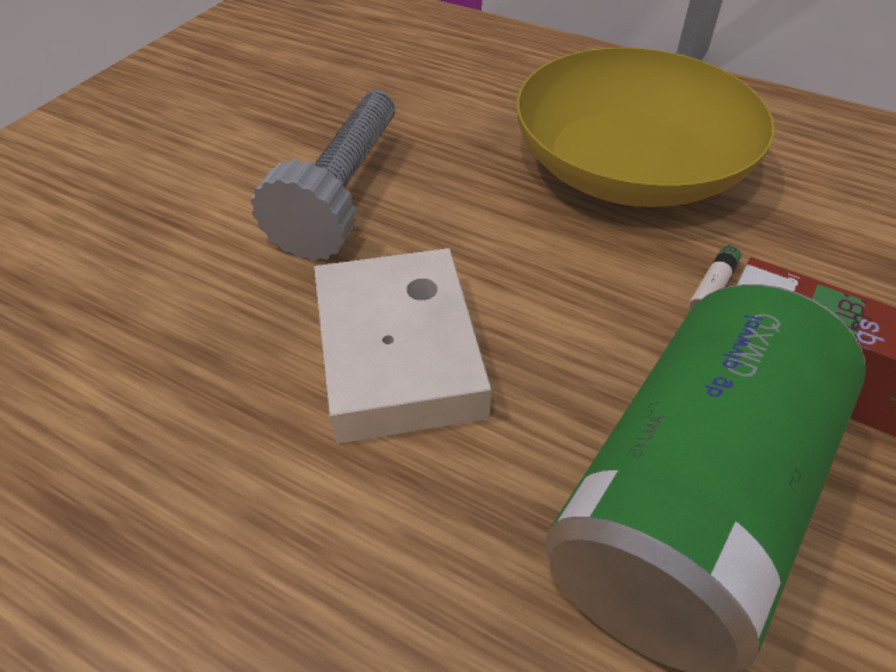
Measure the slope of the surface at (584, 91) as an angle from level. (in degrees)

about 44 degrees

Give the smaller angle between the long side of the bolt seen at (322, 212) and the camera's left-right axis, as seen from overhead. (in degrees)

about 72 degrees

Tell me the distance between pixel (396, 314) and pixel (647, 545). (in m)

about 0.151 metres

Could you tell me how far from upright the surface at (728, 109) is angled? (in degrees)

about 36 degrees

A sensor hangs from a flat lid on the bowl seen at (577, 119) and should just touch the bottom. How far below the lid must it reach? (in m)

about 0.030 metres

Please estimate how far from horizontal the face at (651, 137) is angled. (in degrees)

about 0 degrees

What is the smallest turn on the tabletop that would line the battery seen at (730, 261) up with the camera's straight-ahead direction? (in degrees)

about 33 degrees

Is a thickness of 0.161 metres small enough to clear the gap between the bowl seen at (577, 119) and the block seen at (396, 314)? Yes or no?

no

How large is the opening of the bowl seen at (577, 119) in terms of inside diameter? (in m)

about 0.134 metres

